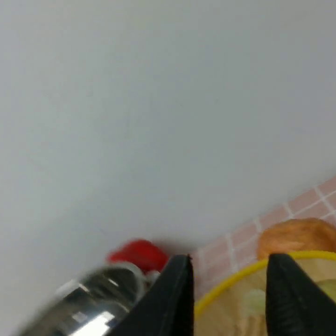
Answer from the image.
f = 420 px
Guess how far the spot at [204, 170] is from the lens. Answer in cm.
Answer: 59.1 cm.
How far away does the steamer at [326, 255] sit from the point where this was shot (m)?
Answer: 0.325 m.
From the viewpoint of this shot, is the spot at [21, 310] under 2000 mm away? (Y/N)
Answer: Y.
